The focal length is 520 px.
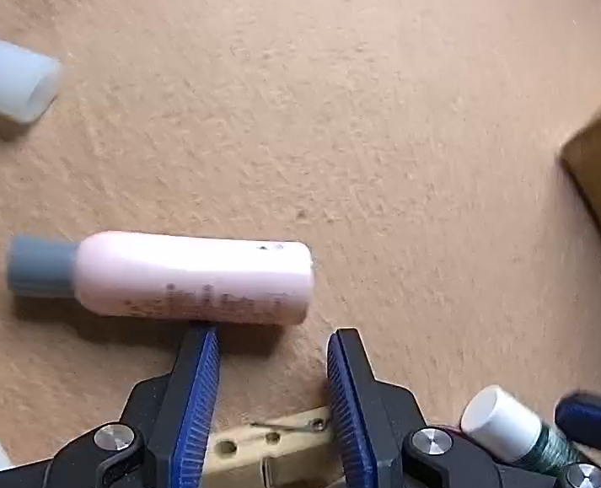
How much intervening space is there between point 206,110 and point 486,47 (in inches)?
4.46

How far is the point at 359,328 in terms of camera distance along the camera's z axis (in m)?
0.136

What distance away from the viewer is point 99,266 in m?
0.109

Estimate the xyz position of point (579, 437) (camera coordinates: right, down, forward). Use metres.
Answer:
(0.065, 0.046, 0.102)

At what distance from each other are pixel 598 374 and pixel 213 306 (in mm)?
128

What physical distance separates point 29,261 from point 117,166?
37 millimetres

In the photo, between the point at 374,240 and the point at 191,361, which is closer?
the point at 191,361

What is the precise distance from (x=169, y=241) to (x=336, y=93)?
0.247 ft

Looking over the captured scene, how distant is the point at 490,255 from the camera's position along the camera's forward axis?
15.4cm

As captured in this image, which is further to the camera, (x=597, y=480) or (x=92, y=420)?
(x=92, y=420)

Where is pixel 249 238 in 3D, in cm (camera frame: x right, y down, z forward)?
(-1.3, -0.2, 13.5)

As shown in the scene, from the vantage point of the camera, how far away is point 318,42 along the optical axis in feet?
0.529

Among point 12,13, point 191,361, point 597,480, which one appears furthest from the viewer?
point 12,13

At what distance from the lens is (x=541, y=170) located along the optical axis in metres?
0.169

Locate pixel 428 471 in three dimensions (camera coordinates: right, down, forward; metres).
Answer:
(0.020, 0.036, 0.074)

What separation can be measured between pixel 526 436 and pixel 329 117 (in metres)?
0.106

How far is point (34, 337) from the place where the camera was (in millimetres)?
115

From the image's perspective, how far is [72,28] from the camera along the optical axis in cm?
14.0

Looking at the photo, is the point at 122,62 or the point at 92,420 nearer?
the point at 92,420

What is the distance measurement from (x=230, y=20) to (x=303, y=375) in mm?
111

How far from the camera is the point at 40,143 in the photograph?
0.128m

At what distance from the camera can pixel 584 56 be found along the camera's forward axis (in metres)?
0.196

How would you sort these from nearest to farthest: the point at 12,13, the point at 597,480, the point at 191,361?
the point at 597,480 < the point at 191,361 < the point at 12,13
